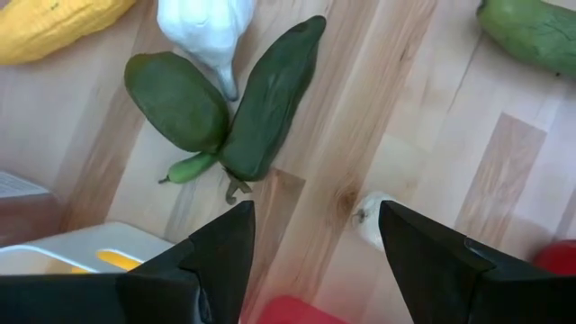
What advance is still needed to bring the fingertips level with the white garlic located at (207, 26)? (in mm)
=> 92 mm.
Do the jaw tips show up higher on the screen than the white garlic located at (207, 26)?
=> No.
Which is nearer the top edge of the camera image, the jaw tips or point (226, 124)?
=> Point (226, 124) is closer to the top edge than the jaw tips.
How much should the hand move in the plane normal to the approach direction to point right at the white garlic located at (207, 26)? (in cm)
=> The gripper should go 6 cm to the left and 7 cm up.
